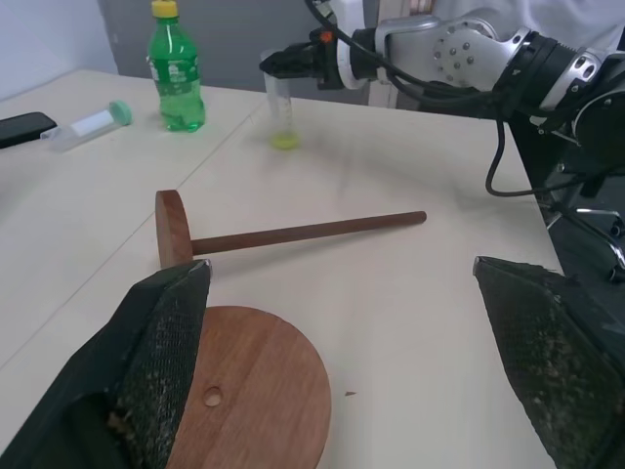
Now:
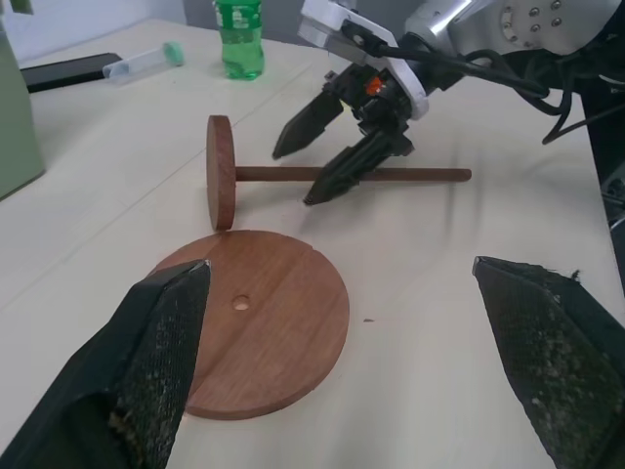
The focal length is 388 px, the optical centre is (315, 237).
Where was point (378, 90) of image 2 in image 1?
moved
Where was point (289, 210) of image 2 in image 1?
[251, 279]
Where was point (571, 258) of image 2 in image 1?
hidden
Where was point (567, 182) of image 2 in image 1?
[514, 214]
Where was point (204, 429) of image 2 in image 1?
out of view
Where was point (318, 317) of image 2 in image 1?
[298, 400]
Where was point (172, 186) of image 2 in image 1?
[121, 262]
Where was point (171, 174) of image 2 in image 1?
[118, 248]
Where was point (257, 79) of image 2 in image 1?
[199, 130]
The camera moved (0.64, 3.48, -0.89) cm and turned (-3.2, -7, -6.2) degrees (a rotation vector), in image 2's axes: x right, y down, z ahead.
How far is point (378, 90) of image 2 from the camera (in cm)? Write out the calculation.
Match in image 1: it moved, so can't triangulate
Estimated depth ≈ 28.1 cm
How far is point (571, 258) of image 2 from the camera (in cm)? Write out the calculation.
Match in image 1: hidden, so can't triangulate
Estimated depth ≈ 31.0 cm
